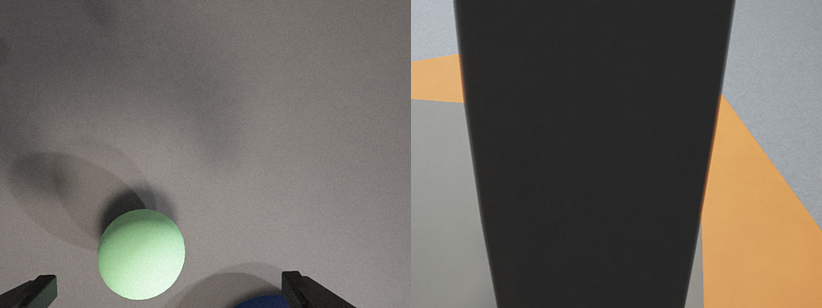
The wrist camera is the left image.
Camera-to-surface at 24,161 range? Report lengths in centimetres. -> Roughly 14.3 cm.
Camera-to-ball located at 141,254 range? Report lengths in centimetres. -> Roughly 12.9 cm.
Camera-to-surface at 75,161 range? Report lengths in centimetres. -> Roughly 15.0 cm.
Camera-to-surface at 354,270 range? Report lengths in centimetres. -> Roughly 22.3 cm.
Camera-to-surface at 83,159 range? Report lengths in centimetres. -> Roughly 15.1 cm.
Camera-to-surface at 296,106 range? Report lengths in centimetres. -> Roughly 18.2 cm.
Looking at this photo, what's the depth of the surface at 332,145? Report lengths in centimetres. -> Roughly 19.6 cm.
